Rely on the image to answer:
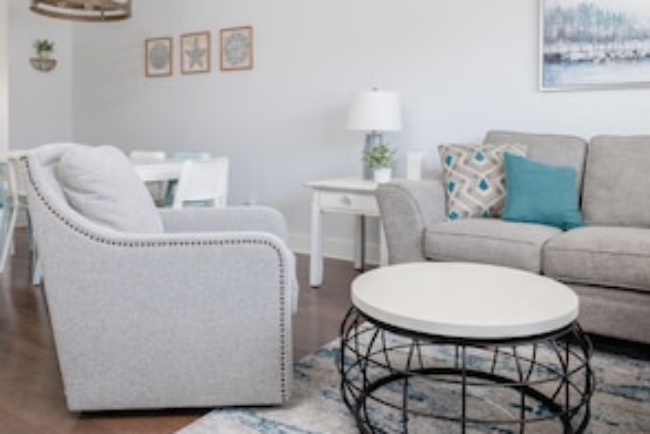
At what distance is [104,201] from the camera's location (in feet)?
6.82

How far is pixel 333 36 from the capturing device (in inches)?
169

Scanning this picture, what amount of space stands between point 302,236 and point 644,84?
99.0 inches

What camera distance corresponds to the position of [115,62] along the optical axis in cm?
575

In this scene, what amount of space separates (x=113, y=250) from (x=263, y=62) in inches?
119

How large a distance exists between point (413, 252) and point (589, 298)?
0.81 m

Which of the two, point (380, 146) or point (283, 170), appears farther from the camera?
point (283, 170)

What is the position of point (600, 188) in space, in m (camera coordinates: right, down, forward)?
(1.38, -0.15, 3.09)

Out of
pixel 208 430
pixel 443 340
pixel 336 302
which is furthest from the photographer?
pixel 336 302

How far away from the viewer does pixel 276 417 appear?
2.11m

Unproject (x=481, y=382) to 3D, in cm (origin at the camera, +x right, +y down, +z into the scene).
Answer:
(56, 58, 230)

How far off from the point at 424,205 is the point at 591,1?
1530mm

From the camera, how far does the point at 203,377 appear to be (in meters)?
2.10

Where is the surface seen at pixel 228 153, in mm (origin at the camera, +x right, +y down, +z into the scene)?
(-794, -540, 5032)

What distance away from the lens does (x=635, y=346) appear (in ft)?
9.22

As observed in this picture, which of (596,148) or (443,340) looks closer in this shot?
(443,340)

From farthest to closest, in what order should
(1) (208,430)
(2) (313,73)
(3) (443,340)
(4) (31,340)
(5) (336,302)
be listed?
(2) (313,73), (5) (336,302), (4) (31,340), (1) (208,430), (3) (443,340)

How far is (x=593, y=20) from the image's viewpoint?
10.9 ft

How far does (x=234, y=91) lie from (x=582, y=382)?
344cm

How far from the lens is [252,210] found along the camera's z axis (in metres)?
2.64

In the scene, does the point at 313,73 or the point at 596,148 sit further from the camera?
the point at 313,73

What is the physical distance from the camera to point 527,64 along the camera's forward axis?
3.57 meters

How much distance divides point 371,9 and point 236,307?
2.75 meters
